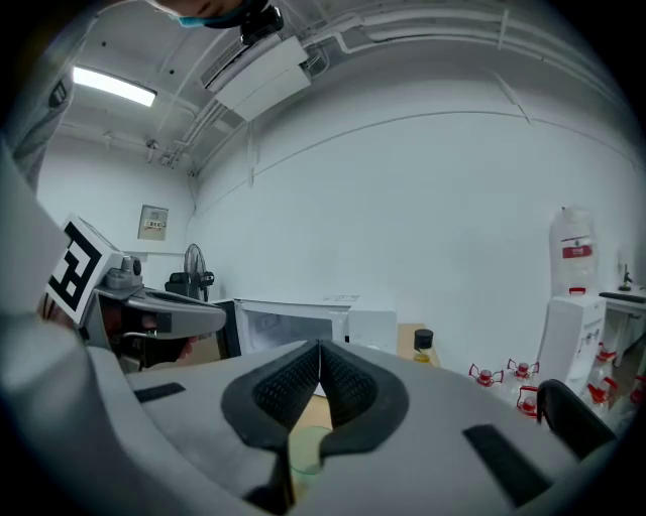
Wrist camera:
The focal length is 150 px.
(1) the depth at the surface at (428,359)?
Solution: 21.1 cm
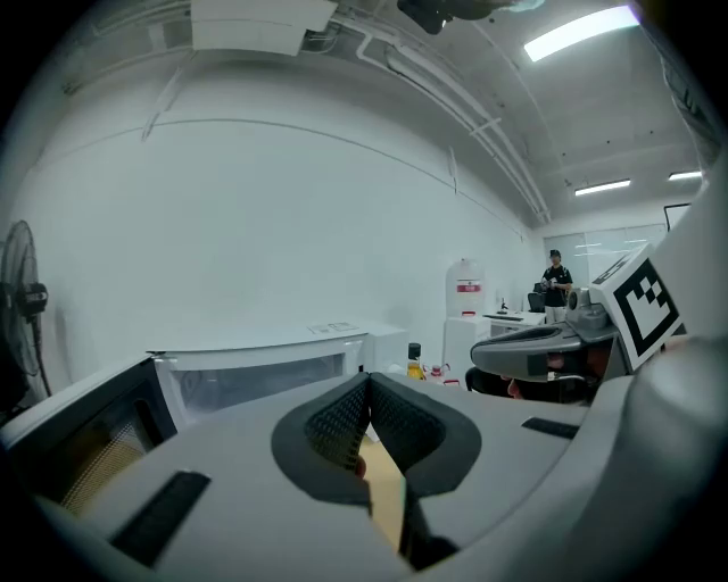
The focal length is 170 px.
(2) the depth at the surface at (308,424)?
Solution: 5.3 cm
